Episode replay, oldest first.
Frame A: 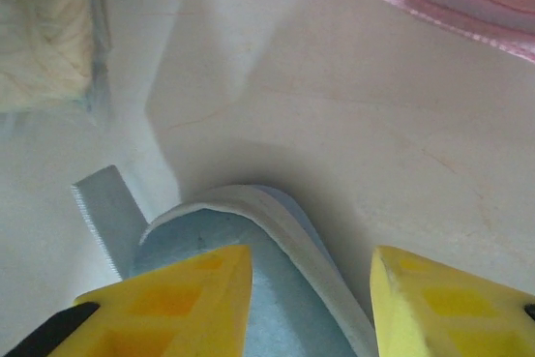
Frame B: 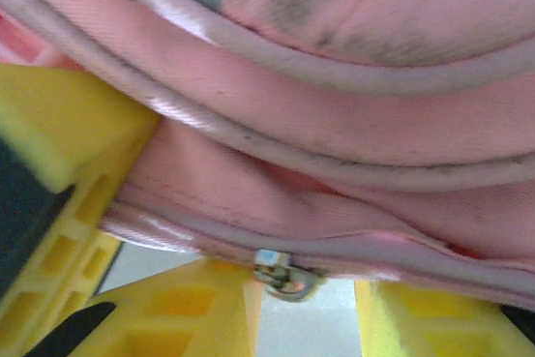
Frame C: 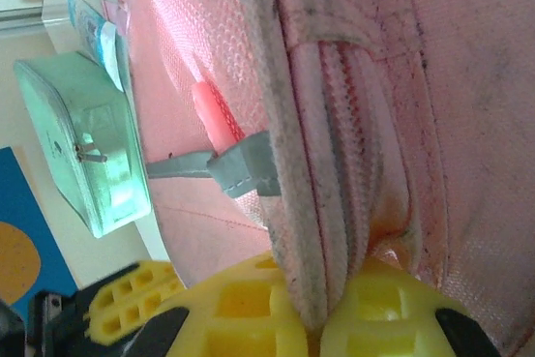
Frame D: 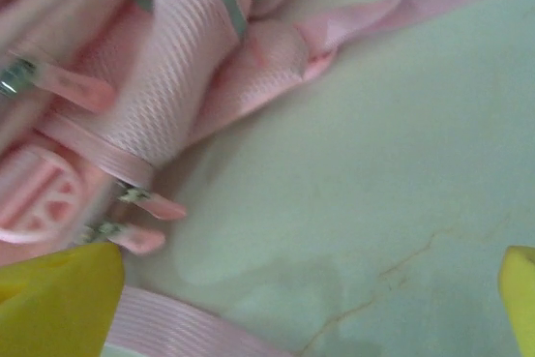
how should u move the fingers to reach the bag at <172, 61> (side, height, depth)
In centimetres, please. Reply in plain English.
That's 5.7cm left, 2.7cm up and 8.2cm forward.

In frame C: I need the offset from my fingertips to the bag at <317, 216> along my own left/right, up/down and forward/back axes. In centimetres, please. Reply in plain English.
It needs 0.1cm right, 3.0cm up and 1.8cm back.

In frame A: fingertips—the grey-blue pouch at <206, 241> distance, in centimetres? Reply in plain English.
5.4cm from the fingertips.

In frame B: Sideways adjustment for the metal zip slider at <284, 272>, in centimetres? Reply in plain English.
Close to 0.5cm left.

